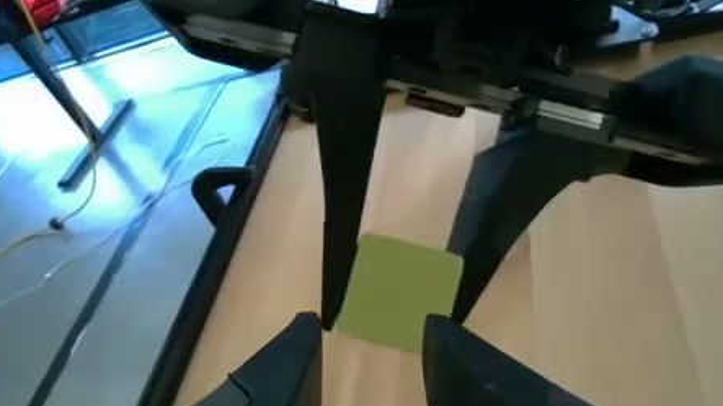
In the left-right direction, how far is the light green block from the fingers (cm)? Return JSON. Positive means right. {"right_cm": 1.3}
